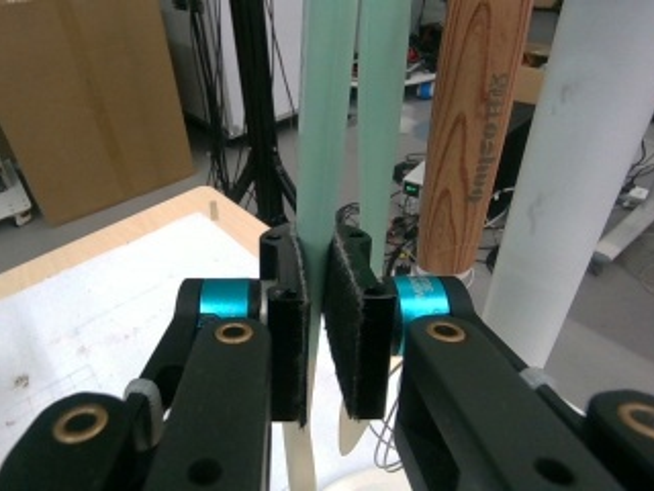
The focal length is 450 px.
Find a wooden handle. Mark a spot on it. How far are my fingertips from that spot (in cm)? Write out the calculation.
Where the fingertips would meet: pixel (301, 270), depth: about 11.2 cm
Wooden handle: pixel (471, 131), depth: about 12.8 cm
Ahead = object depth - fingertip depth = 12.8 - 11.2 = 1.6 cm
Right of the fingertips: about 5.0 cm
Down from the fingertips: about -3.9 cm
Distance = sqrt(ahead^2 + right^2 + down^2) = sqrt(1.6^2 + 5.0^2 + (-3.9)^2) = 6.5 cm
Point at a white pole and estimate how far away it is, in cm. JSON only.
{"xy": [593, 154], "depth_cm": 8.6}
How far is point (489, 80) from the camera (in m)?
0.119
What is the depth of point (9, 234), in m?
1.961
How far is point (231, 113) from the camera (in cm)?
211.4
